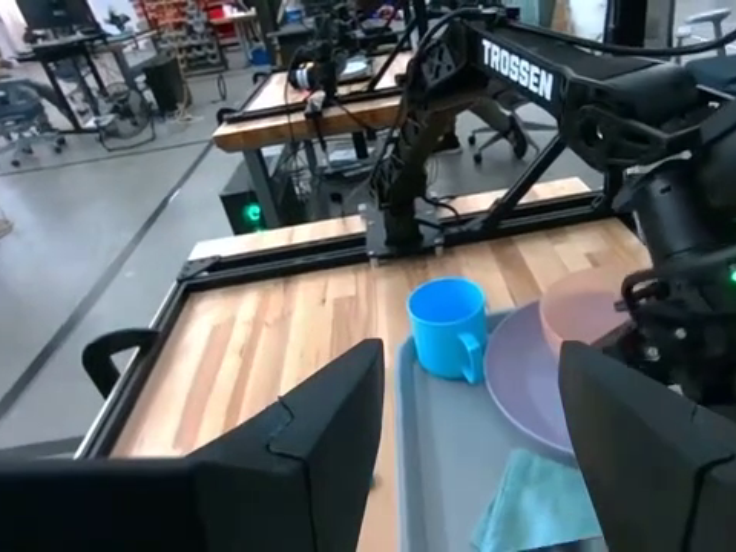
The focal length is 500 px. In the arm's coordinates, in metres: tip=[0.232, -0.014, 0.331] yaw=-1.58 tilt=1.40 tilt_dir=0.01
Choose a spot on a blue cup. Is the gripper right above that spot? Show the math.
Blue cup: pixel (446, 325)
Where the gripper would land: below the picture
Error right in the picture: about -0.032 m
Error up in the picture: about 0.340 m
Picture right, in the arm's axes = (cos(yaw), sin(yaw)) = (cos(-1.58), sin(-1.58)) = (-0.009, -1.000)
Picture up, in the arm's axes = (-sin(yaw), cos(yaw)) = (1.000, -0.009)
Move = error right * picture right + error up * picture up = -0.032 * (-0.009, -1.000) + 0.340 * (1.000, -0.009) = (0.340, 0.029) m
New position = tip + move = (0.232, -0.014) + (0.340, 0.029) = (0.572, 0.015) m
Distance to move = sqrt(0.340^2 + 0.029^2) = 0.341 m
Lined up (within 0.02 m)? 0.341 >= 0.02, so no
